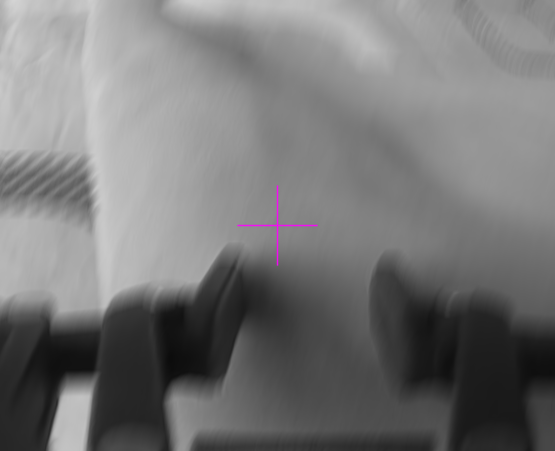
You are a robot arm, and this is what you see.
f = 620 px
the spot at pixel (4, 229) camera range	0.210 metres
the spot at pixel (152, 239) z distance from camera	0.178 metres
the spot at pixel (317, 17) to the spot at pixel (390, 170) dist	0.182 metres
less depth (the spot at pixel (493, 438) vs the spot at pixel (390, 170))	the spot at pixel (493, 438)
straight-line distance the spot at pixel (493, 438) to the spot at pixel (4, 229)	0.191 metres
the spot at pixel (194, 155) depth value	0.197 metres
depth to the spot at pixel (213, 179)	0.191 metres
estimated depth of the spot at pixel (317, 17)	0.366 metres
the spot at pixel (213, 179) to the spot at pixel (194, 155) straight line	0.012 metres
